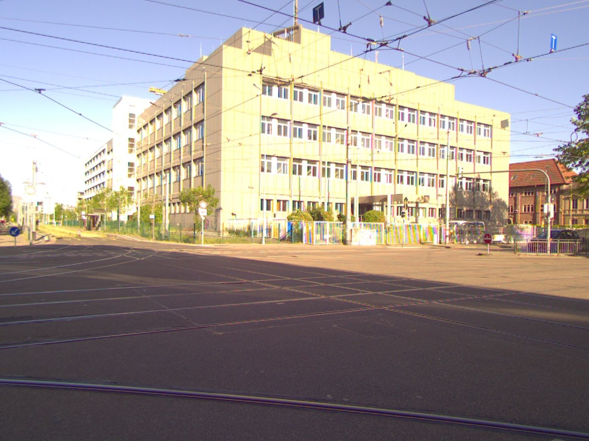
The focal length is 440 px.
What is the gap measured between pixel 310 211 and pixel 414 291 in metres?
41.8

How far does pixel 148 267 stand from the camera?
1632 centimetres

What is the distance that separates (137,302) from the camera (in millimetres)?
8805

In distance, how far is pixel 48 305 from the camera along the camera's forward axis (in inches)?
326

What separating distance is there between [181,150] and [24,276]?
50.5 metres

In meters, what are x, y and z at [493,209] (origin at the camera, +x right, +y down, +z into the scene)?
(35.42, -1.91, 81.32)

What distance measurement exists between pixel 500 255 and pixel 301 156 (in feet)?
116

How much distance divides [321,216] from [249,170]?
542 inches

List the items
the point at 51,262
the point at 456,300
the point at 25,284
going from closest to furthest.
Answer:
the point at 456,300, the point at 25,284, the point at 51,262

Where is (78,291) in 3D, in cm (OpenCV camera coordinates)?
(-524, 166, 1016)

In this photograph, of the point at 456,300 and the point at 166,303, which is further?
the point at 456,300

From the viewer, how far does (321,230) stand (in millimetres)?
43573

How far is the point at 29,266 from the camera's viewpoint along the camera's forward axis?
16327mm

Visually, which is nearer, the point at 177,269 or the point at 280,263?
the point at 177,269

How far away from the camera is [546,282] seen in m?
13.2

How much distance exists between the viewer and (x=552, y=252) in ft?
91.3

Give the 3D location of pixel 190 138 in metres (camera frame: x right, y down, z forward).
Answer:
(-14.17, -10.69, 58.47)

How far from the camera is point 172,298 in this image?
9333mm

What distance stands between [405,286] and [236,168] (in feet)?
138

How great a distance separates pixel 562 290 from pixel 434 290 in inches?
130

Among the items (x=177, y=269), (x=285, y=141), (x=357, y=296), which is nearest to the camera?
(x=357, y=296)

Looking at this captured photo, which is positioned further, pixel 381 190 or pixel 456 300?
pixel 381 190

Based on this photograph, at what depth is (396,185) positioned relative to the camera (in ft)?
222
